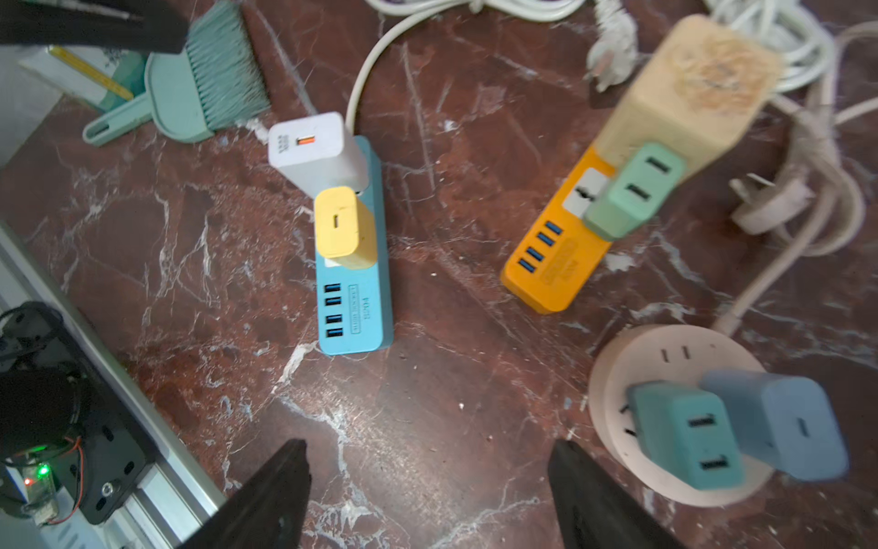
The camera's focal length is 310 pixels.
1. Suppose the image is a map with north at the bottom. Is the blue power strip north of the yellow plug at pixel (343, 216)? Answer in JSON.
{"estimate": "yes"}
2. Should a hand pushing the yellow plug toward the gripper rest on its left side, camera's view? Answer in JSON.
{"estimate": "yes"}
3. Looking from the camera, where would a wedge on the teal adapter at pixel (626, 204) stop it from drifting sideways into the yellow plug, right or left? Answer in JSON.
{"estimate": "left"}
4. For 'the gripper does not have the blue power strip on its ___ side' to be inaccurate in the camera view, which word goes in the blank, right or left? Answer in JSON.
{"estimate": "left"}
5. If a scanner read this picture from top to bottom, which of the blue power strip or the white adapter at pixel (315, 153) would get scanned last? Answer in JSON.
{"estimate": "the blue power strip"}
